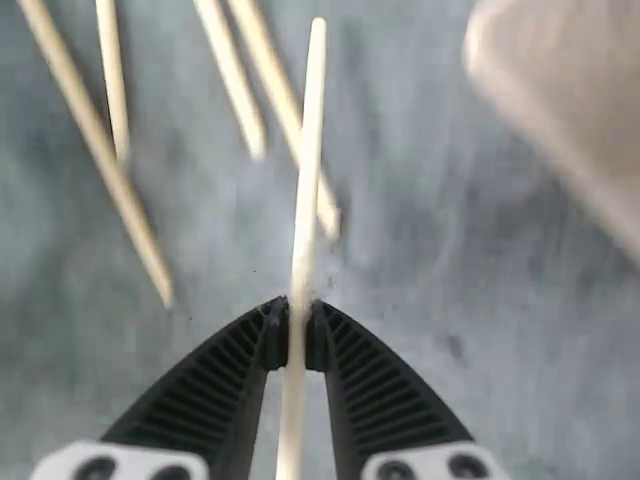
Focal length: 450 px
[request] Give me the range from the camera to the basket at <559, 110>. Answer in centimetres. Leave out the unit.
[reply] 15.6
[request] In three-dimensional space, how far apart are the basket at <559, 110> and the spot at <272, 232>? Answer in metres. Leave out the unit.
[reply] 0.110
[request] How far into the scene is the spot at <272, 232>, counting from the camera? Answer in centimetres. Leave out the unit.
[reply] 17.0
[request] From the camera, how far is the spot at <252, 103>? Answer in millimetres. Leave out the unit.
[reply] 157
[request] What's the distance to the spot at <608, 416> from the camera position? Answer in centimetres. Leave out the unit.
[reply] 19.6
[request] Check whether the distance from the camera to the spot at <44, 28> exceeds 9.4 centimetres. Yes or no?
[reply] yes
